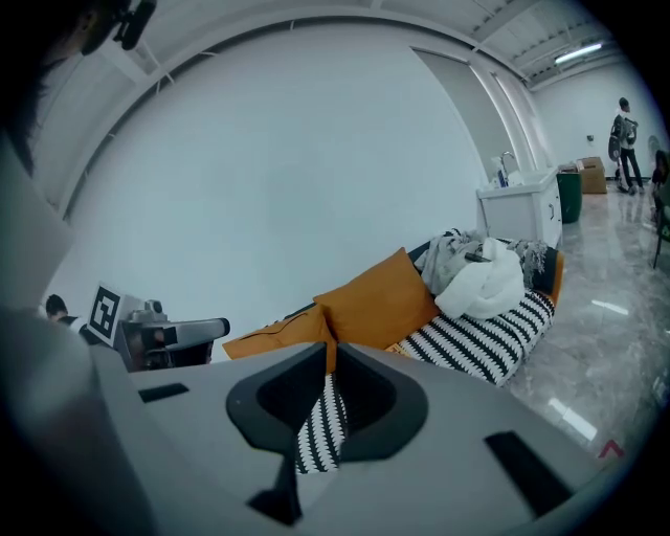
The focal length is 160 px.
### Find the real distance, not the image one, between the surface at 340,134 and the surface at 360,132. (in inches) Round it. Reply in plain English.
The Euclidean distance from the surface at 340,134 to the surface at 360,132 measures 5in.

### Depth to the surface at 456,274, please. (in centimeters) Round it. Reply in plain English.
The estimated depth of the surface at 456,274 from the camera is 55cm.

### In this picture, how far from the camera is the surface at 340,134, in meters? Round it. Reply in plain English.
The surface at 340,134 has a depth from the camera of 0.71m.

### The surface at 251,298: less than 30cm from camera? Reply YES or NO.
NO.

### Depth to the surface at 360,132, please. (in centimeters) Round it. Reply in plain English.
Relative to the camera, the surface at 360,132 sits at a depth of 73cm.

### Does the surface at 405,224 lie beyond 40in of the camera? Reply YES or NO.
NO.

